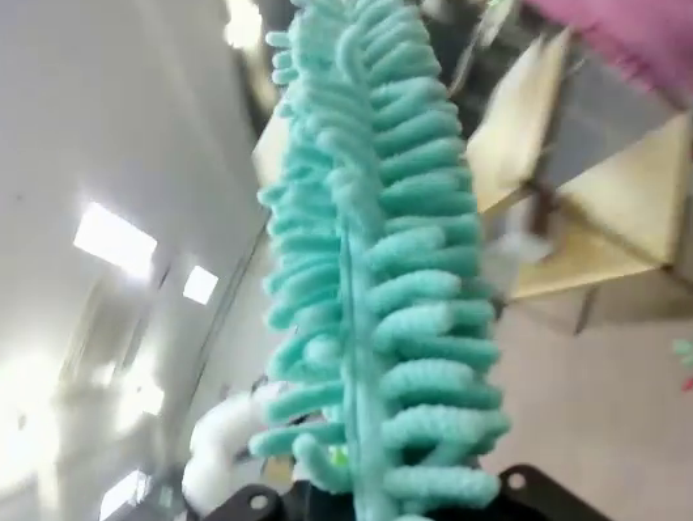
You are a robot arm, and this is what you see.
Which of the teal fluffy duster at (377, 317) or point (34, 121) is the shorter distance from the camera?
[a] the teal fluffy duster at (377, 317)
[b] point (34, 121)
a
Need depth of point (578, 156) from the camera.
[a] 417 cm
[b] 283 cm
b
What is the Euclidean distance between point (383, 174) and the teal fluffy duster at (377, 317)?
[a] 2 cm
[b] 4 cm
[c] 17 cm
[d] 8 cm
b
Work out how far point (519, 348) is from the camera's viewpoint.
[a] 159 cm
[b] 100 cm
b
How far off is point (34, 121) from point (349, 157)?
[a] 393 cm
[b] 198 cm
b
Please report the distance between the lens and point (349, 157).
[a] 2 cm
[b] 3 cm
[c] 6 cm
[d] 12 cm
d
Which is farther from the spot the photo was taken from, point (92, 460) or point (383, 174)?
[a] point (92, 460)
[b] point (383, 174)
a
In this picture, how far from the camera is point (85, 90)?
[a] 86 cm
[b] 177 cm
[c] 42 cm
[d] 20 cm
b
